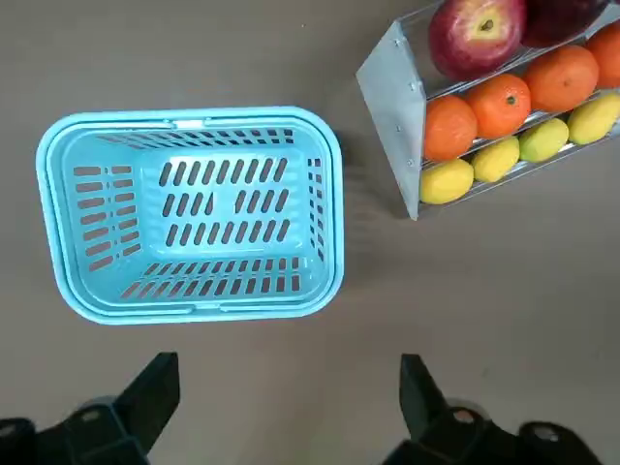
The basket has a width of thirty-two centimetres.
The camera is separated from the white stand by forty-nine centimetres.
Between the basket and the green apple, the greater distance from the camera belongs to the green apple.
